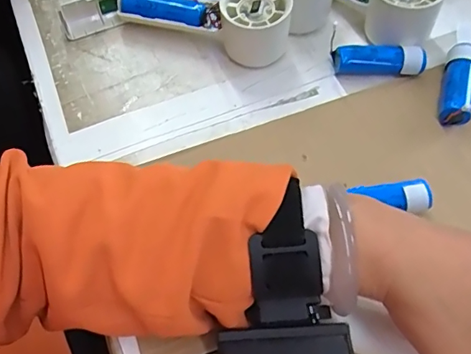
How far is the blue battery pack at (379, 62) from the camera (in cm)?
39.7
